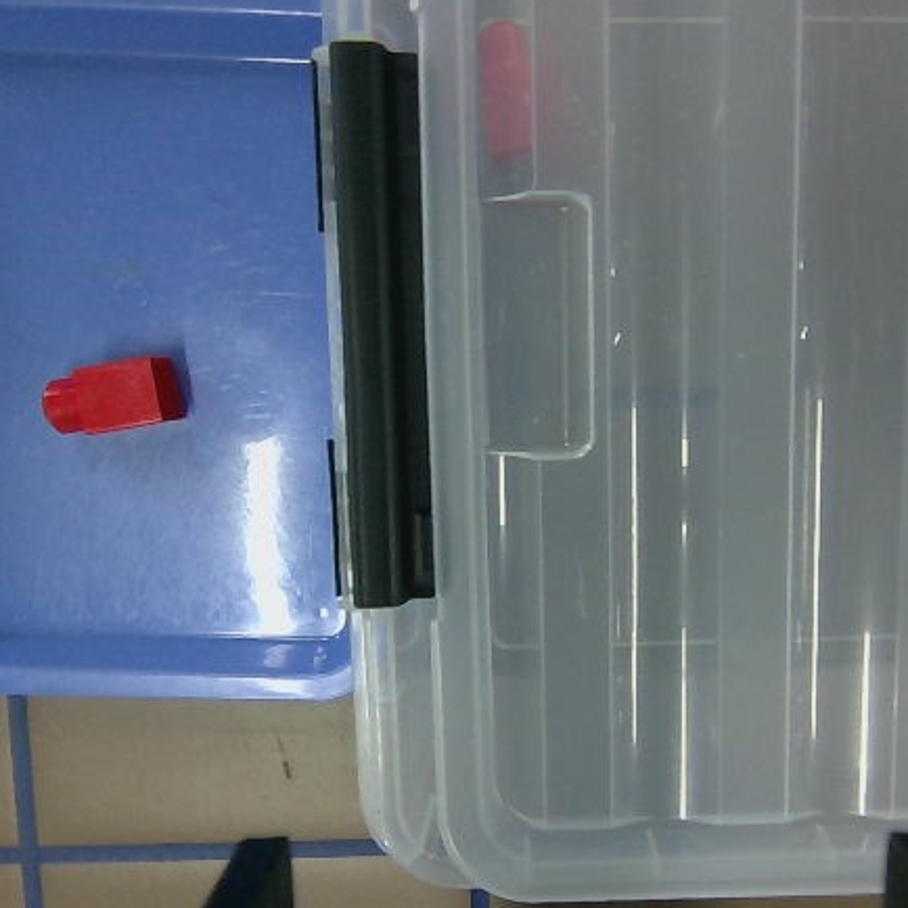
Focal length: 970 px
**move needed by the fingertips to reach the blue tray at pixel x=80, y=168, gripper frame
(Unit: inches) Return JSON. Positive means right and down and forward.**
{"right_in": -8.8, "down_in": -7.1, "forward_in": 12.7}

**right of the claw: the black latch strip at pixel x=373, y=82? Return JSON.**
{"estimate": false}

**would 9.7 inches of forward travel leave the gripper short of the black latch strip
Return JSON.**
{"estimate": false}

